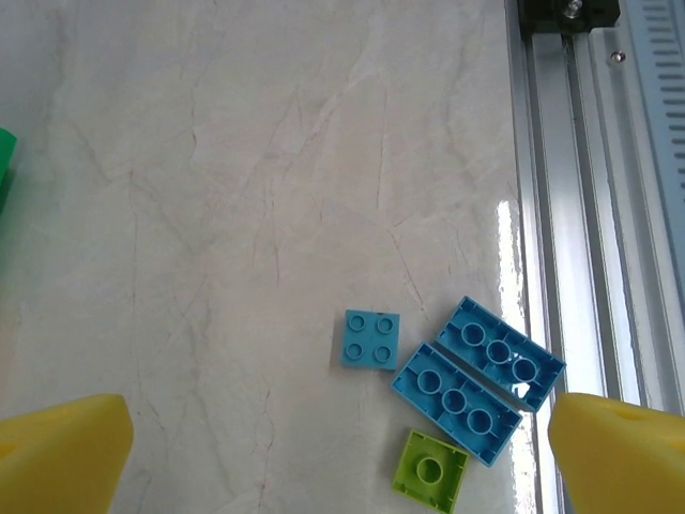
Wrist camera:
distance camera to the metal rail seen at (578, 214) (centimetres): 27
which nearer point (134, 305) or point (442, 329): point (442, 329)
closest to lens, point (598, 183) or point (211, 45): point (598, 183)
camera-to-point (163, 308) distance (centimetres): 28
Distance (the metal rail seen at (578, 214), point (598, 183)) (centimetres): 3
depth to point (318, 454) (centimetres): 24
